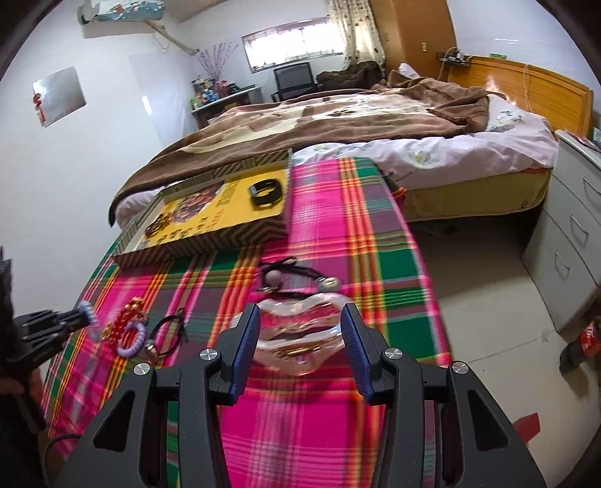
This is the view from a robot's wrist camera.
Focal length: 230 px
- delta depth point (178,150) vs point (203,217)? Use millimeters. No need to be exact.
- 481 mm
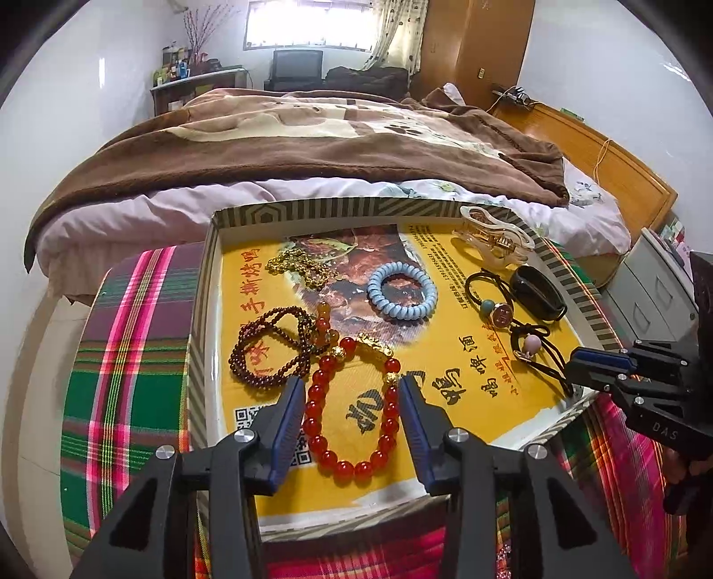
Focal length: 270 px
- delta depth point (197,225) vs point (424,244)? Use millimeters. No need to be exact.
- 105 mm
